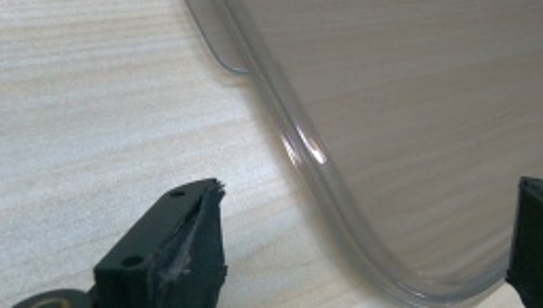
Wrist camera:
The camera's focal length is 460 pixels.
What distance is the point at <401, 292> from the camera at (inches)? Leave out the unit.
5.5
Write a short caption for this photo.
A gripper's black fingers near a clear plastic item with a rounded corner on a light wood-grain surface.
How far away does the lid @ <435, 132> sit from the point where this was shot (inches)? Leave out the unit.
7.0
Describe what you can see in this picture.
A clear plastic item with a rounded corner and a raised, shiny rim lies on a pale surface with a wood-grain pattern. A small clear tab sticks out from its edge near the top. Black gripper fingers with rough edges show at the lower left and right.
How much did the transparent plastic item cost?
I can't tell its price from the photo.
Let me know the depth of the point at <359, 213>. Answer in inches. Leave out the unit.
5.8
